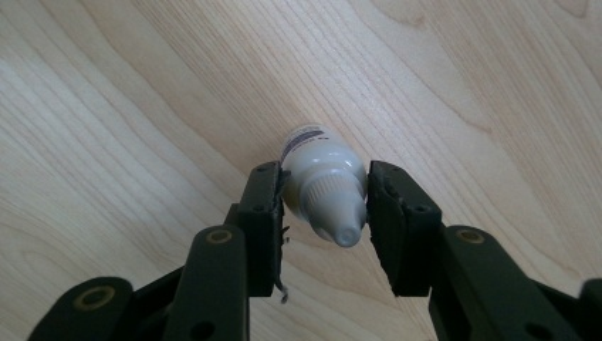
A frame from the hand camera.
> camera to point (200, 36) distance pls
Depth: 0.13 m.
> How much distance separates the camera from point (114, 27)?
Roughly 0.13 m from the viewpoint.
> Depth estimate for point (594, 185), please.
Maybe 0.17 m.
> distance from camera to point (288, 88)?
It's roughly 0.14 m from the lens.
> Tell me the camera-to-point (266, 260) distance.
It's 0.08 m away.
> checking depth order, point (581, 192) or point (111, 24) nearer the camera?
Point (111, 24) is in front.
